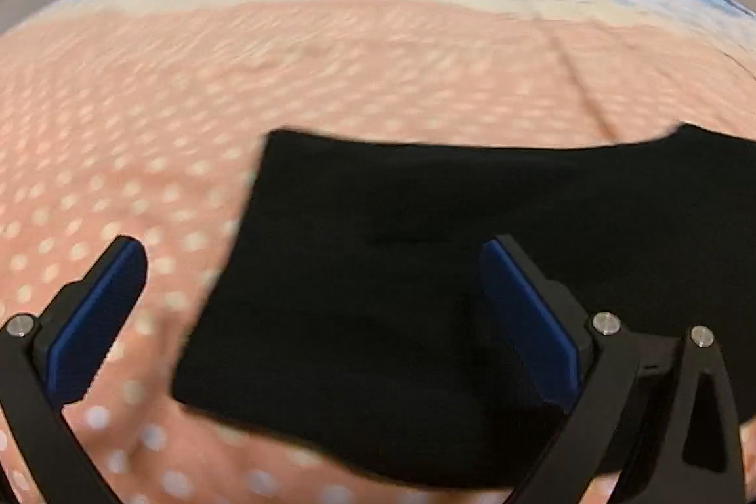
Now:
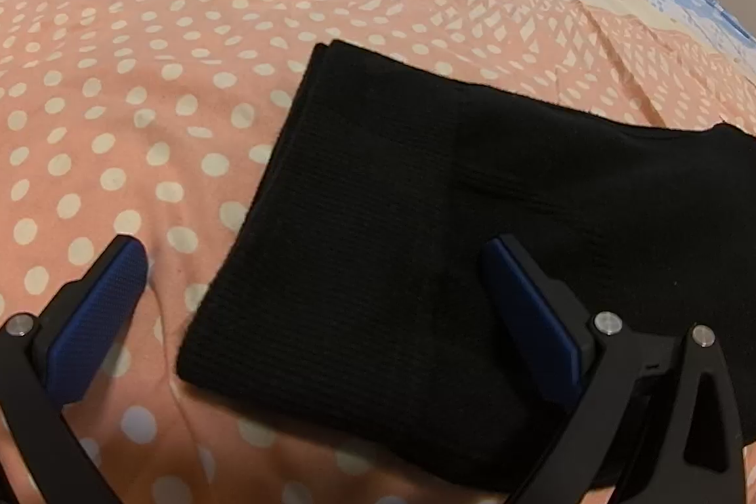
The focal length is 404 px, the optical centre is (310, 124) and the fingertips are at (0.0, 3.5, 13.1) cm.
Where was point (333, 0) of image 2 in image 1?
[295, 71]
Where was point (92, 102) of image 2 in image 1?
[98, 195]
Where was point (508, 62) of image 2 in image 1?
[458, 104]
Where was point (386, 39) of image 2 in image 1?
[343, 103]
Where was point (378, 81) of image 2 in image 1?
[320, 157]
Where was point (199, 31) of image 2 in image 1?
[179, 120]
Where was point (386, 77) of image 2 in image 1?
[327, 153]
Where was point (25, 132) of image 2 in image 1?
[48, 226]
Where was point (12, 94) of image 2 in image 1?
[33, 192]
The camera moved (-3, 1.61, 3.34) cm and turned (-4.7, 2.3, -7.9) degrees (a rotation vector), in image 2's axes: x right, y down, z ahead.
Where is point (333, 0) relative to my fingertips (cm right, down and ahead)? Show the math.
Match in image 1: (295, 71)
Lens distortion: small
With the camera's turn undone = (295, 71) rotated by (4.7, -2.3, 7.9) degrees = (288, 34)
Shift in x = 288 - 333 = -45 px
Pixels from centre = 288 - 310 = -22 px
Depth = (focal length * move right - pixels from centre * move ahead) / shift = (404 * (-3) - (-22) * 3.34) / (-45) = (-1212 - (-73.48)) / (-45) = -1138.52 / (-45) = 25.3 cm
Right of the camera ≈ 1.4 cm
Down from the camera ≈ -8.0 cm
From the fingertips = (right, down, depth) - fingertips = (1.4, -8.0, 25.3) - (0.0, 3.5, 13.1) = (1.4, -11.5, 12.2) cm
Between the fingers? no
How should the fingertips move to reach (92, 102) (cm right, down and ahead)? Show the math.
Match in image 1: (98, 195)
Lens distortion: too large to triangulate
Estimated depth ≈ 15.5 cm
Right of the camera ≈ -9.4 cm
Down from the camera ≈ -1.0 cm
From the fingertips = (right, down, depth) - fingertips = (-9.4, -1.0, 15.5) - (0.0, 3.5, 13.1) = (-9.4, -4.5, 2.4) cm
Between the fingers? no
